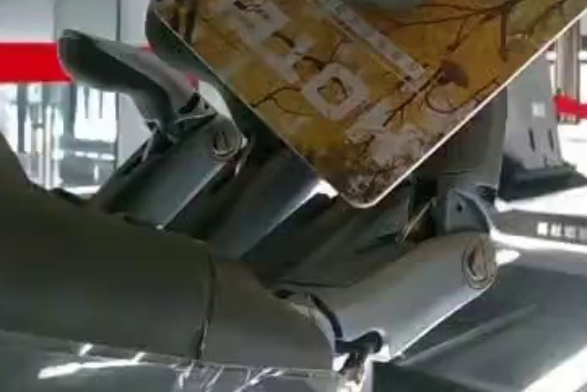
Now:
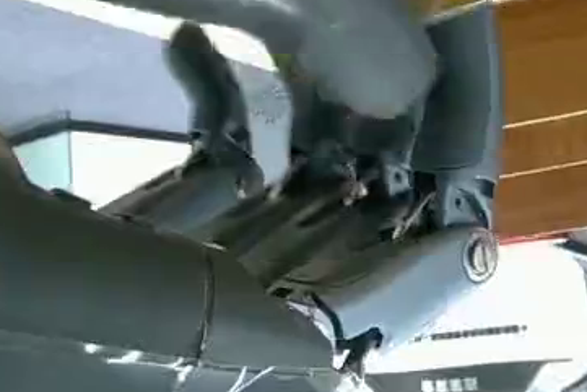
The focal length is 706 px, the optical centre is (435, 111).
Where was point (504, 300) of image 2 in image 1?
out of view
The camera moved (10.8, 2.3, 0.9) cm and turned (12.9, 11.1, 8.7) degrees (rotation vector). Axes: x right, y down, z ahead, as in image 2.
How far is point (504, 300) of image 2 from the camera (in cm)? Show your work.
In image 1: out of view, so can't triangulate
Depth by eye ≈ 756.1 cm
